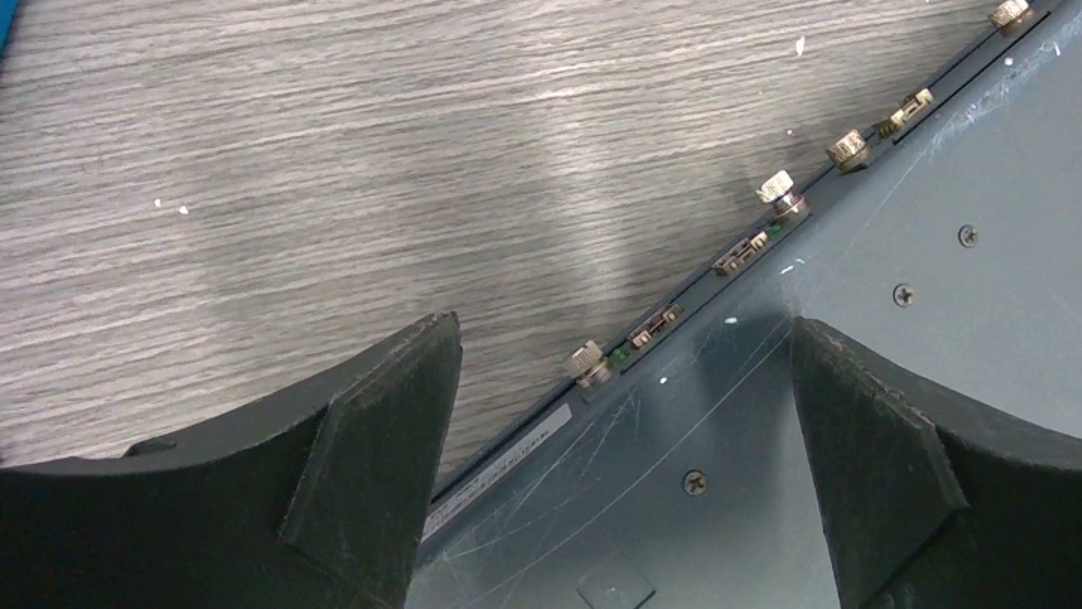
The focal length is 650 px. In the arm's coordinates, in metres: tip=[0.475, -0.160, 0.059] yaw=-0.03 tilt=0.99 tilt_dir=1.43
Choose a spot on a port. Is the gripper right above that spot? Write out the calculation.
Port: at (672, 310)
Where the gripper would land: (602, 329)
Gap right in the picture ≈ 0.015 m
Gap up in the picture ≈ 0.004 m
Picture right, in the arm's axes = (cos(yaw), sin(yaw)) = (cos(-0.03), sin(-0.03)) = (1.000, -0.030)
Picture up, in the arm's axes = (-sin(yaw), cos(yaw)) = (0.030, 1.000)
Move = gap right × picture right + gap up × picture up = 0.015 × (1.000, -0.030) + 0.004 × (0.030, 1.000) = (0.015, 0.004) m
Goal = tip + move = (0.475, -0.160) + (0.015, 0.004) = (0.490, -0.156) m
Distance to move = √(0.015² + 0.004²) = 0.016 m
Lined up (within 0.02 m)? 0.016 < 0.02, so yes
